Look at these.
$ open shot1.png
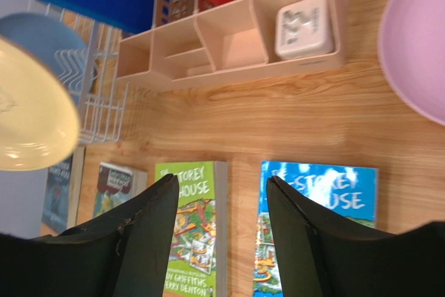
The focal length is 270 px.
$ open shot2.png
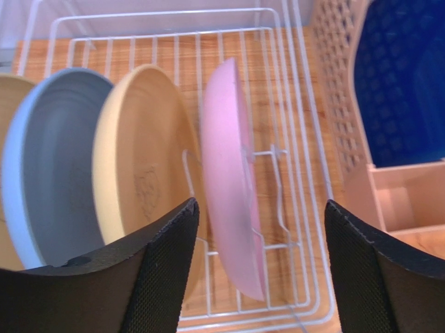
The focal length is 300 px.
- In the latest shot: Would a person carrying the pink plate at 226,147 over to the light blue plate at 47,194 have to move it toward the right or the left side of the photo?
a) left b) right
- a
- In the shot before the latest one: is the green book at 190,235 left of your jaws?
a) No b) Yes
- b
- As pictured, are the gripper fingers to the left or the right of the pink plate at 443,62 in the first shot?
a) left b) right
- a
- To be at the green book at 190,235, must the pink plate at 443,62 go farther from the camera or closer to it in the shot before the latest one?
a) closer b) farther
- b
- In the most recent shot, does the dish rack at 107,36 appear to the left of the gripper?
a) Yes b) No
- a
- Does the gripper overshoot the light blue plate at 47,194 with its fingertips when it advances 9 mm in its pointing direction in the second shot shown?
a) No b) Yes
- a
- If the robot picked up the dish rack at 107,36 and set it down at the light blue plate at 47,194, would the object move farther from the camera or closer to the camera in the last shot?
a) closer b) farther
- a
